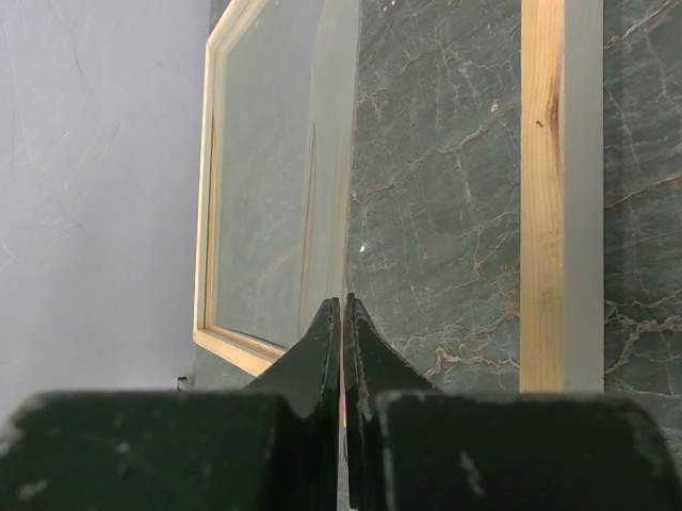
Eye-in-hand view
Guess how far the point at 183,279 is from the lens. Depth: 25.4 inches.
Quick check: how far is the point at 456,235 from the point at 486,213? roughly 0.7 inches
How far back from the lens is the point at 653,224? Roughly 5.0 inches from the viewpoint.
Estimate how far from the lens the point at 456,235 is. Its depth is about 7.6 inches.
